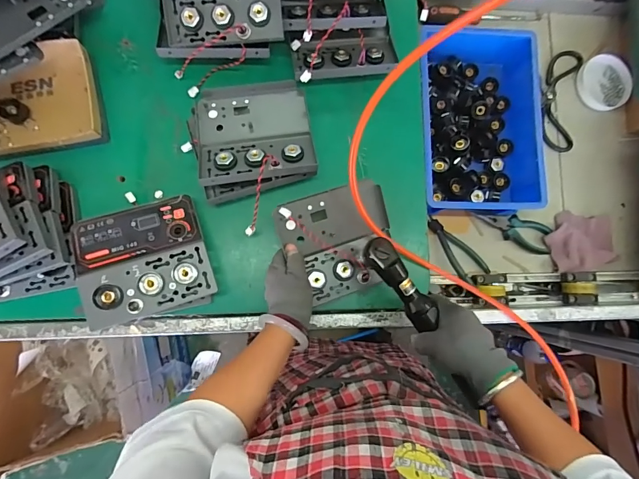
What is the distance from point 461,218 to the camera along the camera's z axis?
66.7cm

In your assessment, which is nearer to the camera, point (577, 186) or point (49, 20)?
point (49, 20)

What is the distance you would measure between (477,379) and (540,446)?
7.9 cm

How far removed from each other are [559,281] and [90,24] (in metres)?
0.842

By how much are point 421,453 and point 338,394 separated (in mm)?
148

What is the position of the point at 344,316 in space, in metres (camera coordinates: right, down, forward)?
(0.037, 0.114, 0.553)

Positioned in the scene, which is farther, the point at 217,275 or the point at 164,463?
the point at 217,275

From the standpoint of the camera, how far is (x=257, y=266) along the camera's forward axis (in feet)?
1.801

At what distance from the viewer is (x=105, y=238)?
0.491m

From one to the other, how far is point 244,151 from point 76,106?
0.798 ft

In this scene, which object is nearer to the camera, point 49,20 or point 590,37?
point 49,20

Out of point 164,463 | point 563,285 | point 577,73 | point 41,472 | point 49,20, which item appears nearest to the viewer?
point 164,463

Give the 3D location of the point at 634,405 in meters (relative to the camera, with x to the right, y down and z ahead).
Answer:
(0.550, 0.289, 0.646)

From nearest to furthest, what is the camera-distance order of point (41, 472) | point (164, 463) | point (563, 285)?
point (164, 463)
point (563, 285)
point (41, 472)

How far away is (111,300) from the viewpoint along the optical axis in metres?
0.462

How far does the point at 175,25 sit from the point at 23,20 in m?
0.185

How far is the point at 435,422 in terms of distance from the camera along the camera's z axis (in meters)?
0.299

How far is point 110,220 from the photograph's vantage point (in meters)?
0.502

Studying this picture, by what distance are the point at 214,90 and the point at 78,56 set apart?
182mm

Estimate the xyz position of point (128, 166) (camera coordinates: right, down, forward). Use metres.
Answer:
(-0.276, -0.106, 0.548)

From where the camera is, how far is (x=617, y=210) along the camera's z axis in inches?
27.21

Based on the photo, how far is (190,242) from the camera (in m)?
0.498

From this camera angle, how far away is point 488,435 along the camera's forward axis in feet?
0.952
